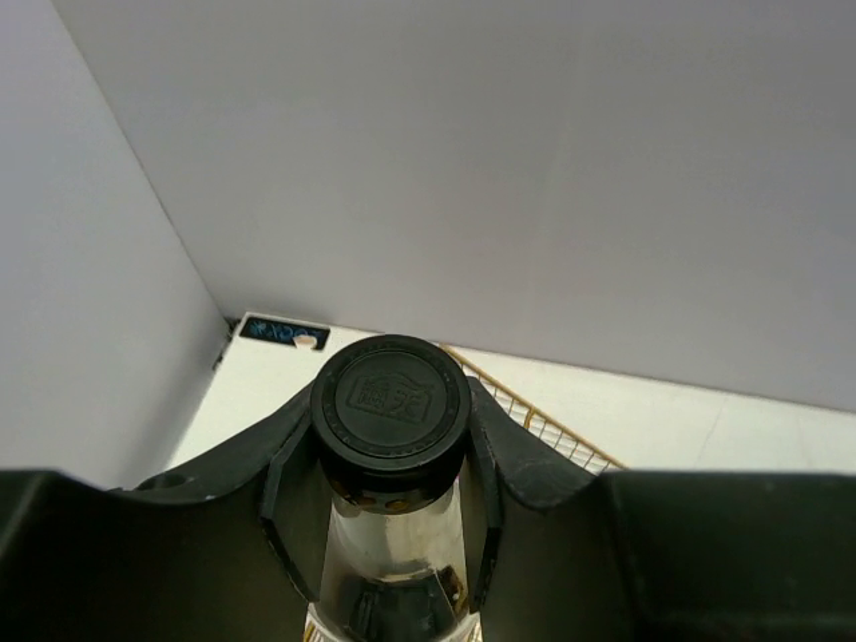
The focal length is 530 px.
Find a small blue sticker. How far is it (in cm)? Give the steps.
Position in the image: (278, 332)
Opposite edges: (243, 326), (327, 339)
Size in the image = sqrt((327 - 243)**2 + (339 - 326)**2) = 85 px
True size ~ 10.8 cm
Depth = focal length * true size / size in the image = 530 * 10.8 / 85 = 67.3 cm
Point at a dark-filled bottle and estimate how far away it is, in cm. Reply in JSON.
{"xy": [395, 528], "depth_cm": 12.1}
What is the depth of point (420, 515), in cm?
11.9
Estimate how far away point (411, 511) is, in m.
0.12
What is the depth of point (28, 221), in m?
0.39
